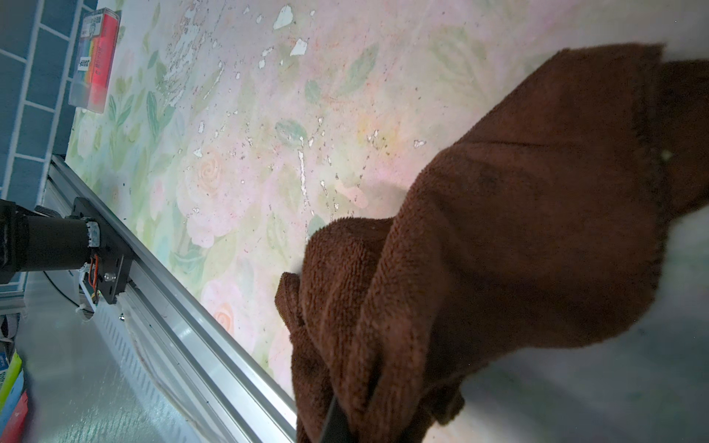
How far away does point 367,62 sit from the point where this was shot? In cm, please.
16.6 centimeters or so.
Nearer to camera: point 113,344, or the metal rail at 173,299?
The metal rail at 173,299 is closest.
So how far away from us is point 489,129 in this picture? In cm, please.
Roughly 11.9 centimeters.
